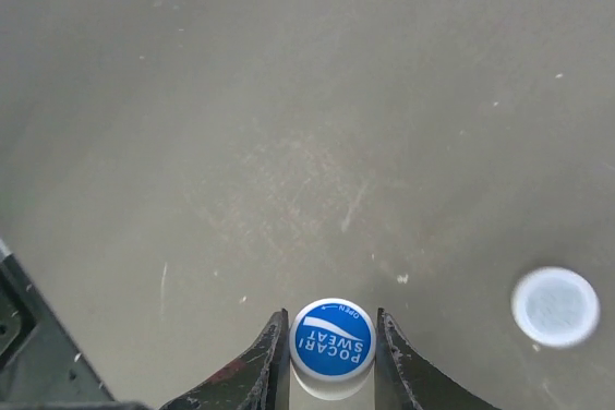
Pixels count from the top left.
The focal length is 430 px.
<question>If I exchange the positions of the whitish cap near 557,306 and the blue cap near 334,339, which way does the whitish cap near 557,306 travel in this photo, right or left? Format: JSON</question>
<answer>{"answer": "left"}</answer>
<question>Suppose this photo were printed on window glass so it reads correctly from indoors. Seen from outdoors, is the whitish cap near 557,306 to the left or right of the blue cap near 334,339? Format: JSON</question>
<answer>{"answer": "left"}</answer>
